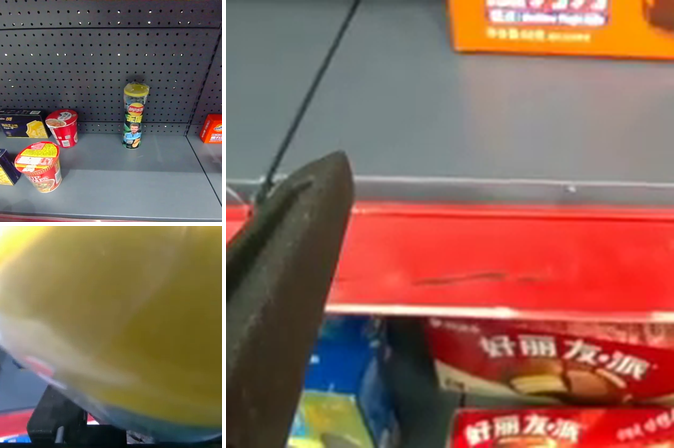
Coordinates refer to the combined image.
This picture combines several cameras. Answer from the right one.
Prompt: Is it the surface at 241,340 or the surface at 472,237 that's closer to the camera?
Response: surface at 241,340

Prompt: Find the distance between the shelf at 600,252 and the camera. [meters] Just the number.
Response: 0.232

Prompt: At what distance from the camera does the surface at 497,122 appear (meters)? Just the number.
Response: 0.266

